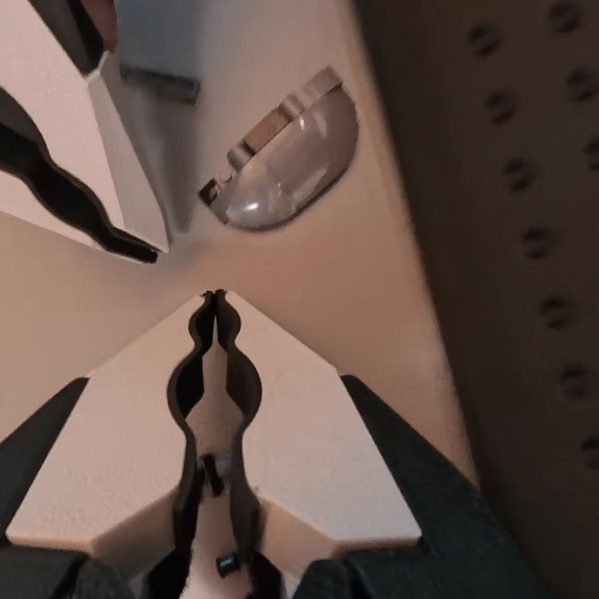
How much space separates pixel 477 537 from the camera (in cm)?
6.7

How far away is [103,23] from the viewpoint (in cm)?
11.8

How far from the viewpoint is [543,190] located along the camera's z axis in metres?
0.153

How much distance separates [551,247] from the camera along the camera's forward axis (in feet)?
0.495

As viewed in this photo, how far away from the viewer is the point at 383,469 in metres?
0.076

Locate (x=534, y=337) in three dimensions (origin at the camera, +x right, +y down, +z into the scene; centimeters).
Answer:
(6.8, 1.4, 14.9)

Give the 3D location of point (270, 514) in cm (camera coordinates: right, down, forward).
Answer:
(-0.5, 3.4, 6.5)

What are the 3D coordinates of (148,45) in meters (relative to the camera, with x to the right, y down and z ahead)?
(-0.064, -0.101, 0.176)

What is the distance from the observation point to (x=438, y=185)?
0.159 meters

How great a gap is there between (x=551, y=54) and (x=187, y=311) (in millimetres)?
136

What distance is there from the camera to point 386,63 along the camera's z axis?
168mm

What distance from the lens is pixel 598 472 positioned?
145 millimetres

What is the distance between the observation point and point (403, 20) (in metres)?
0.162
